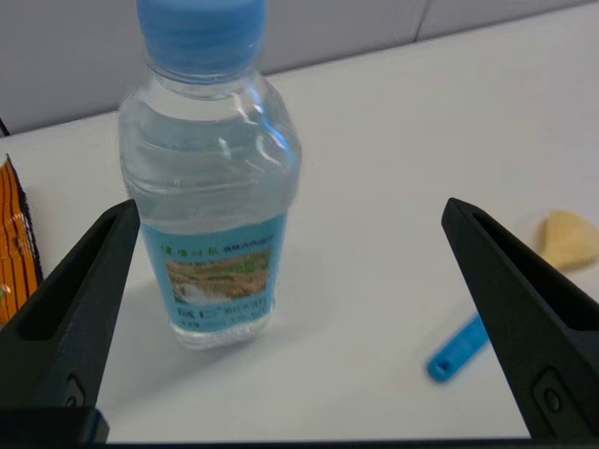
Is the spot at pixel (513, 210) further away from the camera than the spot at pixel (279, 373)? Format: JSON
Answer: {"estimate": true}
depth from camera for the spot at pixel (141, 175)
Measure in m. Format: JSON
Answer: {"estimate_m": 0.12}
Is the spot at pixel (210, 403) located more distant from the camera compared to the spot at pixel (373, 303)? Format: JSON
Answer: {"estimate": false}
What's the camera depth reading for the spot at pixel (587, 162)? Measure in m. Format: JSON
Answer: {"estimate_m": 0.35}
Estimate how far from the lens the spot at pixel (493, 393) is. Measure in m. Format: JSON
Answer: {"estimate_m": 0.22}
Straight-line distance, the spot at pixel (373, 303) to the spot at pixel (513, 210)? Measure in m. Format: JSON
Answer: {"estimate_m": 0.14}
